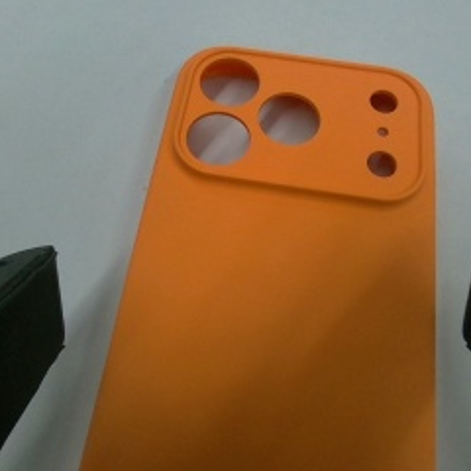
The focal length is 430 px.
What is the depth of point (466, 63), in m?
0.14
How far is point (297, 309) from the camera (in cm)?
10.1
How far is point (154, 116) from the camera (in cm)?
13.3
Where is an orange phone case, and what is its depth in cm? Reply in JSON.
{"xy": [267, 375], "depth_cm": 9.6}
